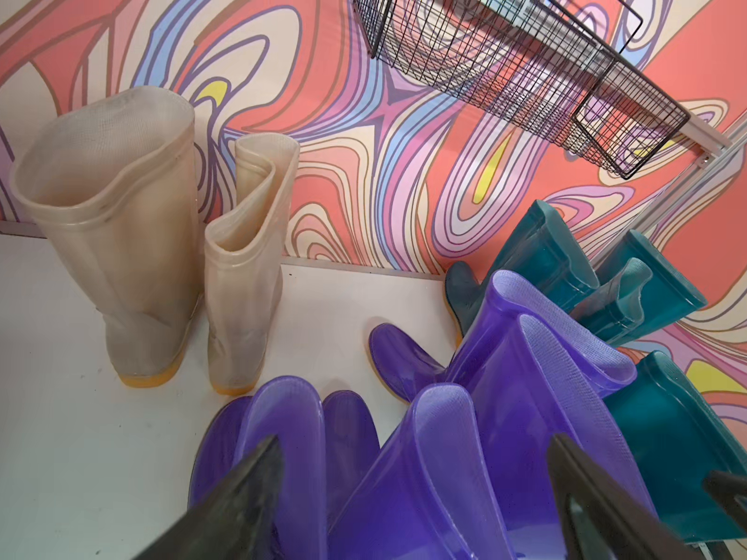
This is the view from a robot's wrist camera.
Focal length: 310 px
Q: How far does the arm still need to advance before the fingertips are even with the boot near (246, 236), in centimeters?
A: about 15.3 centimeters
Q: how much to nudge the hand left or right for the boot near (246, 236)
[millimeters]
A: left by 122 millimeters
